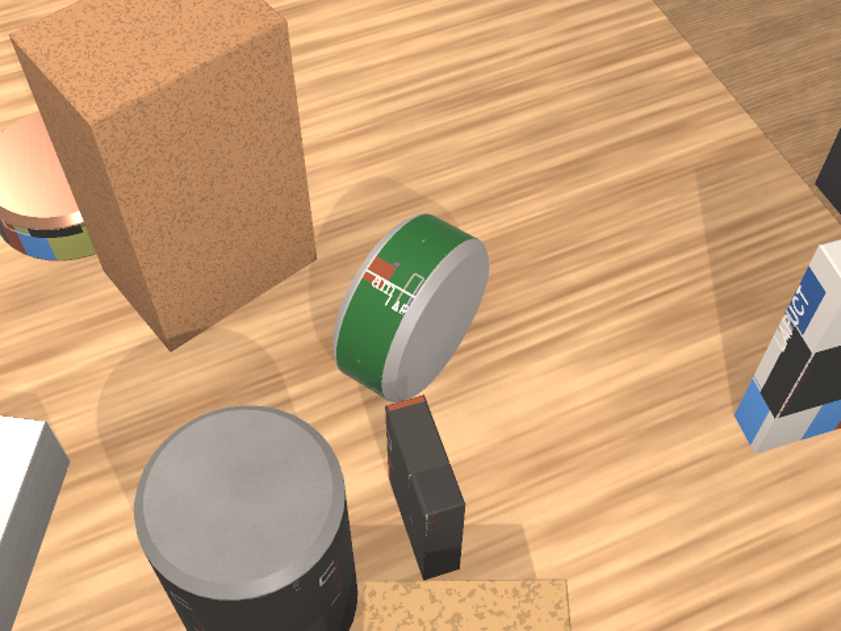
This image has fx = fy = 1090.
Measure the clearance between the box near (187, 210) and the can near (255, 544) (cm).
10.3 cm

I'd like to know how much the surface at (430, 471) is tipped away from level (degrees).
0°

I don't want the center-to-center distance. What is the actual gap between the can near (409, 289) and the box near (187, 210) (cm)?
5.8 cm

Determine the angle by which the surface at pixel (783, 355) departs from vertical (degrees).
0°

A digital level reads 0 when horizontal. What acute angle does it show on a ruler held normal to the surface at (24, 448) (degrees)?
90°

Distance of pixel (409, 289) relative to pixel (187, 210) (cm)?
10.5 cm

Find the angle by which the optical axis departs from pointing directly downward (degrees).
34°

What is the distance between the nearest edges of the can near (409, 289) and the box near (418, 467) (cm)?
2.3 cm

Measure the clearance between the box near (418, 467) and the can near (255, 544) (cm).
2.8 cm

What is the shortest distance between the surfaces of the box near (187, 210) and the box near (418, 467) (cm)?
12.3 cm

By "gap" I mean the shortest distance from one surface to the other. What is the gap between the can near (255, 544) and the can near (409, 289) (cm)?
5.7 cm

